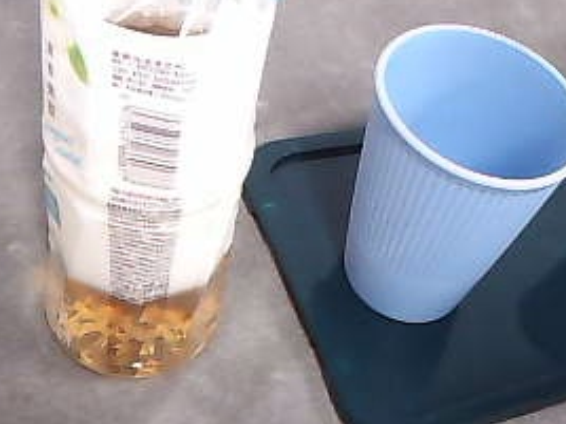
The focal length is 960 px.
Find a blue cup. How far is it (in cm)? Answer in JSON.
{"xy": [478, 127], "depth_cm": 40.1}
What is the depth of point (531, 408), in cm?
40.2
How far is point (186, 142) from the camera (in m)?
0.267
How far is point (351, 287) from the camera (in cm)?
41.4
